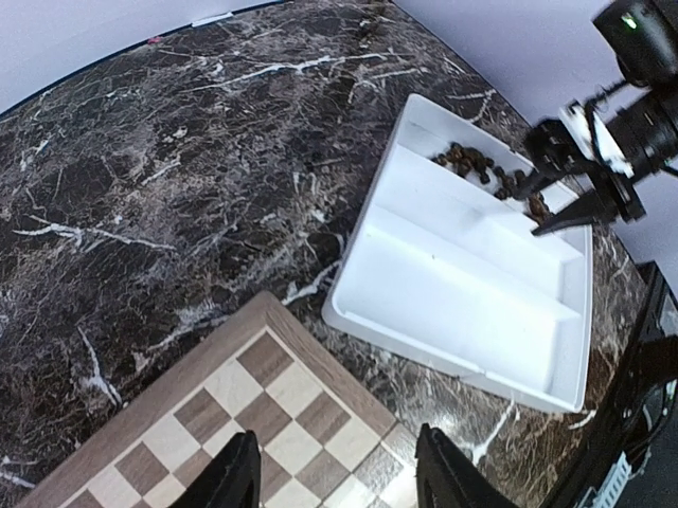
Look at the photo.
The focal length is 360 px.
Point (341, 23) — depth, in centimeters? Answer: 46.5cm
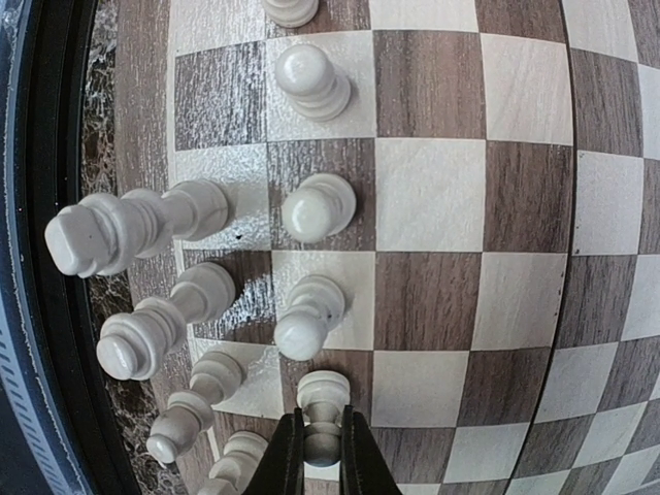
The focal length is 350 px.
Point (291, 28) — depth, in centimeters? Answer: 8.5cm
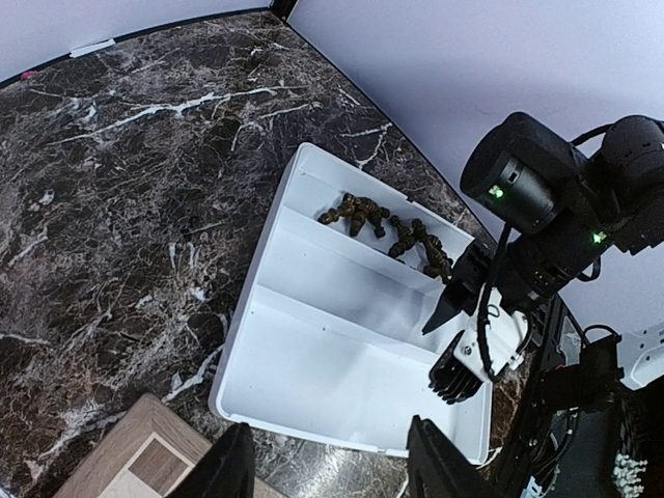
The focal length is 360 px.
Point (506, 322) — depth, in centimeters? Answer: 24.4cm
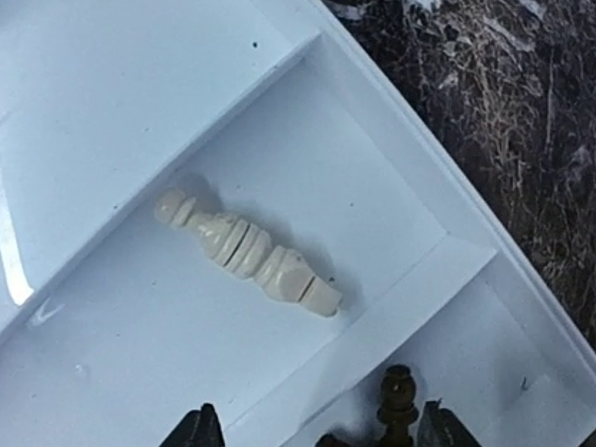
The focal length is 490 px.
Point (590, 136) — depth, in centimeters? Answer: 17.2cm
